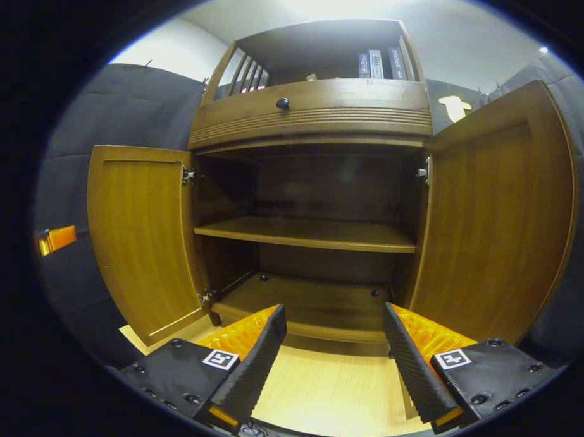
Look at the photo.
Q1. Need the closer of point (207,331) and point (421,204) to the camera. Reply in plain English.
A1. Of point (207,331) and point (421,204), nearest the camera position is point (421,204).

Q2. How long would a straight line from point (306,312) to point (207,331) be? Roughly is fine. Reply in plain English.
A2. Point (207,331) lies at a distance from point (306,312) of about 352 millimetres.

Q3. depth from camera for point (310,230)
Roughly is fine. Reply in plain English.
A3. In camera coordinates, point (310,230) has a depth of 478 millimetres.

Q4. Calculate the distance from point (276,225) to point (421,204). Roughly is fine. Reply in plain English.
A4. distance from point (276,225) to point (421,204) is roughly 363 millimetres

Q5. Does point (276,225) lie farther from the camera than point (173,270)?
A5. yes

